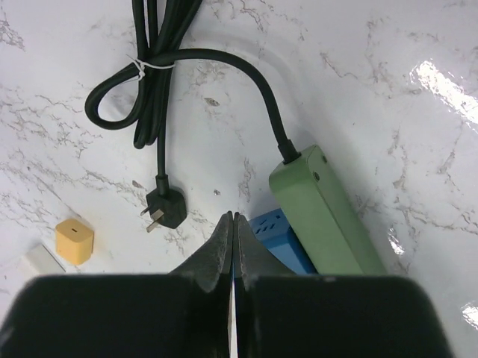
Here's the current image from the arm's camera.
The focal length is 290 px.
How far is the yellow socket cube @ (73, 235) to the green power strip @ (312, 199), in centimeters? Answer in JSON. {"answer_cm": 31.0}
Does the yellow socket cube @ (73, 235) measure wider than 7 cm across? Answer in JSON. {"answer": false}
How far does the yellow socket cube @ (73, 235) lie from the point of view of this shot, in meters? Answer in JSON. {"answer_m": 0.354}
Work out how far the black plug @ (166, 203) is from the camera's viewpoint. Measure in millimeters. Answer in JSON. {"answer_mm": 270}
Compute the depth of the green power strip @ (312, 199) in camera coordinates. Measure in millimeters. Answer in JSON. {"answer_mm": 172}
